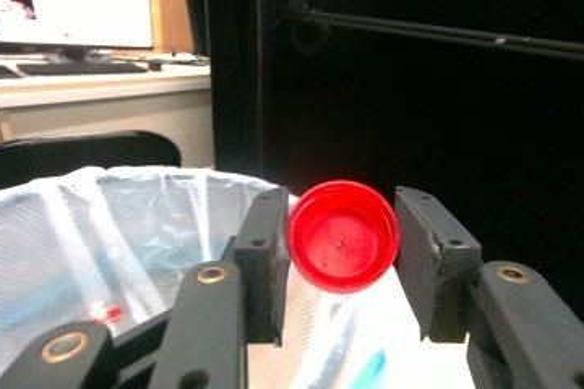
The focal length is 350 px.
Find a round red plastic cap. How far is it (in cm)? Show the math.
Location: (343, 234)
Opposite edges: (343, 182), (343, 292)
Apparent span = 292 - 182 = 110 px
True span ≈ 3.1 cm
Depth = focal length · true span / apparent span = 350 · 3.1 / 110 = 9.9 cm
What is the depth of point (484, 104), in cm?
112.2
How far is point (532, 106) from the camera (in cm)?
104.3
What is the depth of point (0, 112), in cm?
115.3
